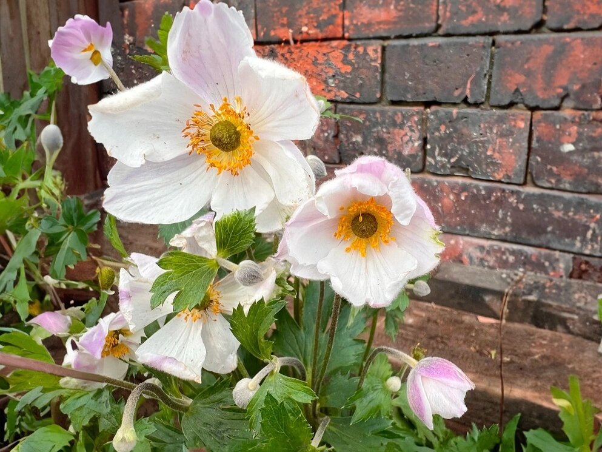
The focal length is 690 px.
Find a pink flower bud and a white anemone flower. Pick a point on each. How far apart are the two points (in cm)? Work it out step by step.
Pink flower bud: pixel (437, 389), depth ≈ 29.7 cm
White anemone flower: pixel (363, 233), depth ≈ 30.2 cm
Gap in the image plane ≈ 7.4 cm
Depth gap = 30.2 - 29.7 = 0.5 cm
Straight-line distance = sqrt(gap in the image plane^2 + depth gap^2) = sqrt(7.4^2 + 0.5^2) = 7.4 cm
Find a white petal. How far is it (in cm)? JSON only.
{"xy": [145, 121], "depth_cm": 28.3}
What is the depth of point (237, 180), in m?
0.297
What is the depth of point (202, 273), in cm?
28.0
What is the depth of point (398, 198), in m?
0.268
